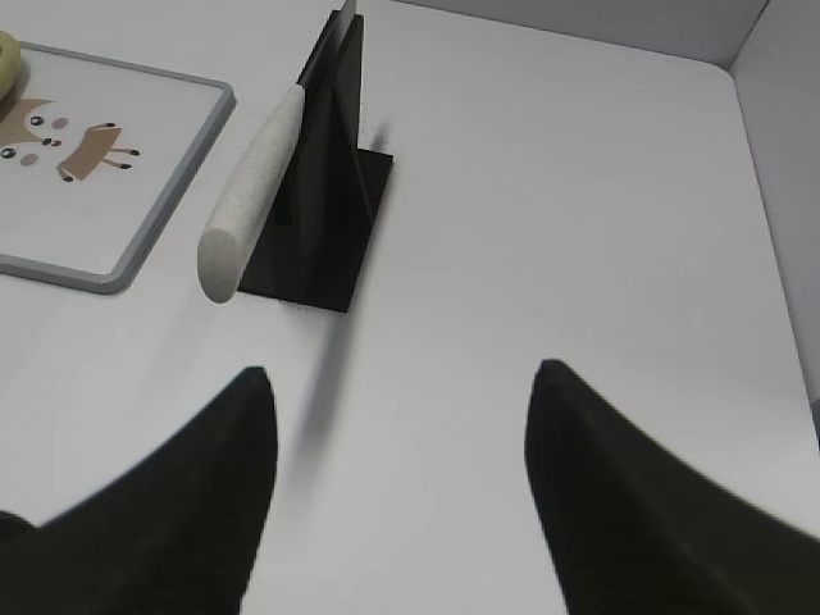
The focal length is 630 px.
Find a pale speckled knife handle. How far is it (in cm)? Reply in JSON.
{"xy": [235, 227], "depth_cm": 26.2}
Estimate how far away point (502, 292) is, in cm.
44.9
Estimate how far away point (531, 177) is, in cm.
52.5
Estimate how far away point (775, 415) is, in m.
0.41
